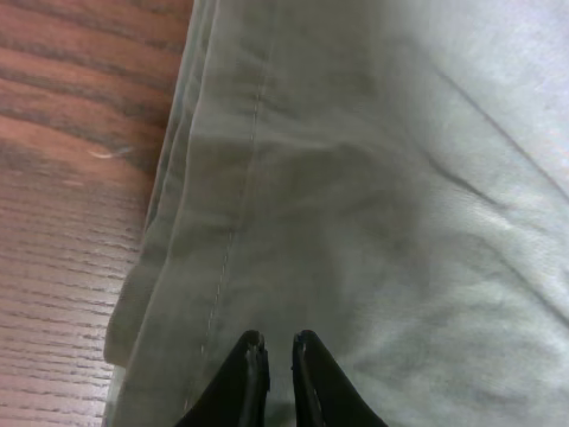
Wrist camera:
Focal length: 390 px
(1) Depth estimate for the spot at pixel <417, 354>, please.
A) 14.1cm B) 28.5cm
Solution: A
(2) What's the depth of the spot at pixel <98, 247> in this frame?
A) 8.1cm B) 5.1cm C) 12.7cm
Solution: C
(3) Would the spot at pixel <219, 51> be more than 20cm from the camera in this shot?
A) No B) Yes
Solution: A
